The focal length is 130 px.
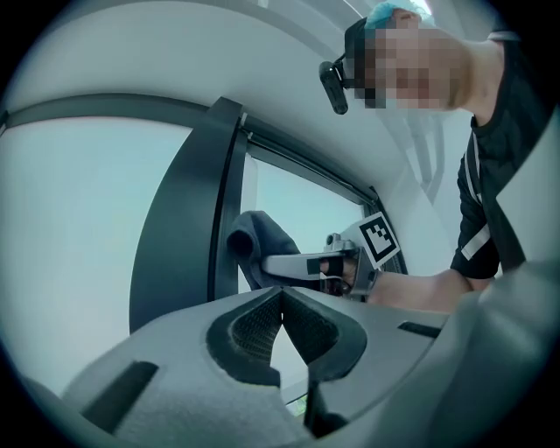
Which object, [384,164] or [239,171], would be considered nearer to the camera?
[239,171]

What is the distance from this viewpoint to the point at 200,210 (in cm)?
15.0

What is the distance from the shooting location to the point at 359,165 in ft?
1.986

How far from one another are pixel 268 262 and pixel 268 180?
0.333 meters

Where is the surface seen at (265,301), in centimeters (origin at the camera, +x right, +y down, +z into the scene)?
(-1.0, 5.4, 8.3)

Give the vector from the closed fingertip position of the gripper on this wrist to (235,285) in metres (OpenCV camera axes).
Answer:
(-0.066, 0.029, 0.048)

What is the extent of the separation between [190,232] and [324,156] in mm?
484

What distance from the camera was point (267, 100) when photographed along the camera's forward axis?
0.324 m

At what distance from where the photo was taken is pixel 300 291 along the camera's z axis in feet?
0.311

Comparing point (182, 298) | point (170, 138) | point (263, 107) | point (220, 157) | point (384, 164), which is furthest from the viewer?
point (384, 164)

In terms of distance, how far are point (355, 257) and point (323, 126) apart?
48.8 cm

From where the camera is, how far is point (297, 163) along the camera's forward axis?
17.67 inches

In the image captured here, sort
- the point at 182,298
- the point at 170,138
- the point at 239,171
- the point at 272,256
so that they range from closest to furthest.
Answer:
the point at 182,298 < the point at 272,256 < the point at 239,171 < the point at 170,138

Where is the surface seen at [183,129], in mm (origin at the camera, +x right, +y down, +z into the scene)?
(-298, -289, 302)

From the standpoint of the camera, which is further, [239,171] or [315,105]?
[315,105]

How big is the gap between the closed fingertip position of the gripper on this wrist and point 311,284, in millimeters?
73

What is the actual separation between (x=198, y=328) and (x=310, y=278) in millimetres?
127

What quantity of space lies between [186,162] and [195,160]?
0.045ft

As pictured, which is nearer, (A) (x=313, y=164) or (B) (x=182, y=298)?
(B) (x=182, y=298)

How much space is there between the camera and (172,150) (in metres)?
0.280

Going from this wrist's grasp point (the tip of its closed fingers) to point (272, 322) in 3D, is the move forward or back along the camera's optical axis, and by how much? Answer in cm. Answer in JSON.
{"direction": "back", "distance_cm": 2.2}

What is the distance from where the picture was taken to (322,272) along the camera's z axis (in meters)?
0.152

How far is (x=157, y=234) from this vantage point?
0.361ft

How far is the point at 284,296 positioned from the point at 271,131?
0.394 m

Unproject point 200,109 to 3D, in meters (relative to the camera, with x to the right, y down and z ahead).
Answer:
(-0.236, -0.338, 0.286)

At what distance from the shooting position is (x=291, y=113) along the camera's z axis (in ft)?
1.217

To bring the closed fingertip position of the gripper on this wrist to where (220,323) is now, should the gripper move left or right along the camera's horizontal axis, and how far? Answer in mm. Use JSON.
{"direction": "left", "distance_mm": 39}
